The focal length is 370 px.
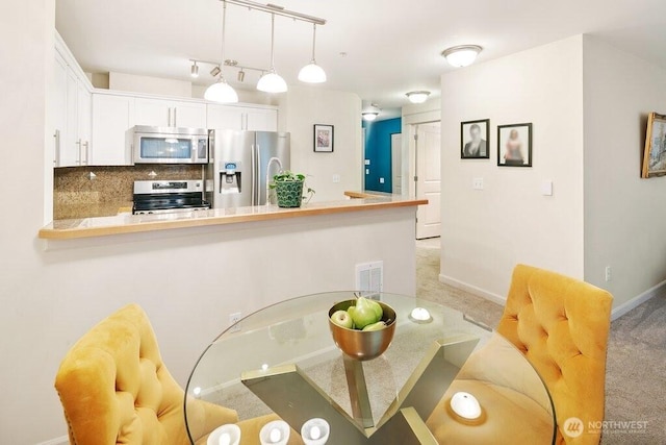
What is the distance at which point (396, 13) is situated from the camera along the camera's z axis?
2.65m

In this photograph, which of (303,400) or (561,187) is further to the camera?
(561,187)

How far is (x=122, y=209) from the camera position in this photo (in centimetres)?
366

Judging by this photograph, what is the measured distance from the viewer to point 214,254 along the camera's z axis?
221cm

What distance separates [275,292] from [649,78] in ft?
14.0

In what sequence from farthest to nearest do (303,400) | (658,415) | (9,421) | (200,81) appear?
(200,81) > (658,415) > (9,421) > (303,400)

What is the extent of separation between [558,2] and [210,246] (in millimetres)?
2732

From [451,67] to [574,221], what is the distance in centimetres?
201

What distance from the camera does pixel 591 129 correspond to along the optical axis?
309cm

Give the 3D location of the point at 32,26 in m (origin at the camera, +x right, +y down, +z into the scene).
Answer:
(-1.33, -0.86, 1.64)

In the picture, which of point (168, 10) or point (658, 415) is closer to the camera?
point (658, 415)

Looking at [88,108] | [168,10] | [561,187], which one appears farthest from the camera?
[88,108]

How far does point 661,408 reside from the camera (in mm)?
2129

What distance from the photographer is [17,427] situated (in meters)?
1.72

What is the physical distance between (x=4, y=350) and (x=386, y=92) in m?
4.92

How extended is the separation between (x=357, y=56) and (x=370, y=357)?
10.6 feet

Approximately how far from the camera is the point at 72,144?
10.9 ft

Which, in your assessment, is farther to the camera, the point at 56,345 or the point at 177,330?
the point at 177,330

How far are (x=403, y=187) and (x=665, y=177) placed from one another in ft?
12.3

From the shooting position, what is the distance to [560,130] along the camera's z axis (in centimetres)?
316

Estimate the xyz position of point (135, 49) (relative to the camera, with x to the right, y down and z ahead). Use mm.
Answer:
(-1814, -1589, 3420)

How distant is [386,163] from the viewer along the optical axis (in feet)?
26.5

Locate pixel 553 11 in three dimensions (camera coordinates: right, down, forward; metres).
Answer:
(1.54, -1.47, 2.59)
